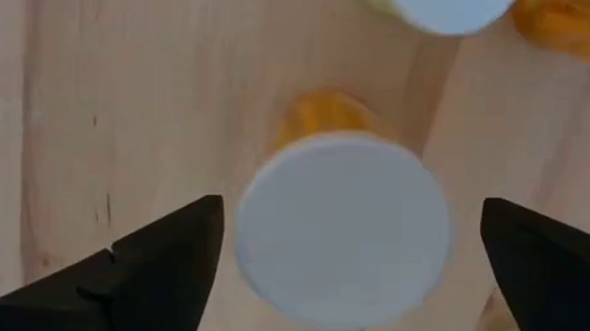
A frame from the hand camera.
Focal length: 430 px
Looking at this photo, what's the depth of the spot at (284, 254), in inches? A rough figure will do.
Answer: Around 4 in
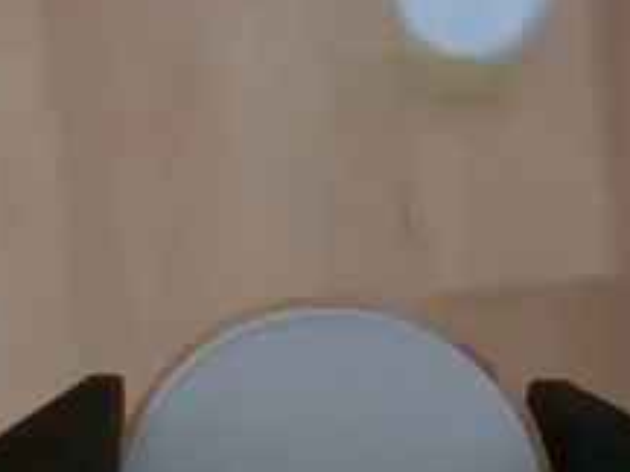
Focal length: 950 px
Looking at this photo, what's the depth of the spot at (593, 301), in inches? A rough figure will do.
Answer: Around 9 in
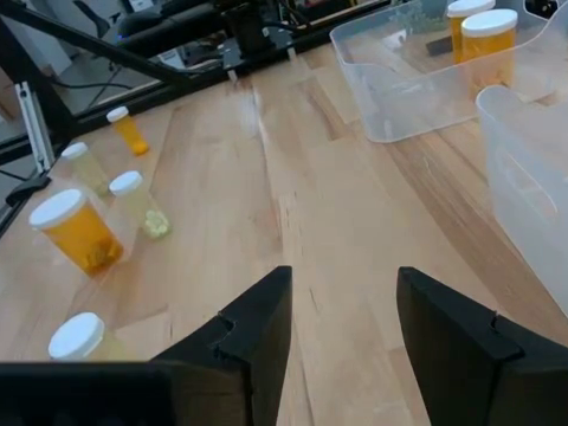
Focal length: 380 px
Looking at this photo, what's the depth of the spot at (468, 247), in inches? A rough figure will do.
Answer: Around 9 in
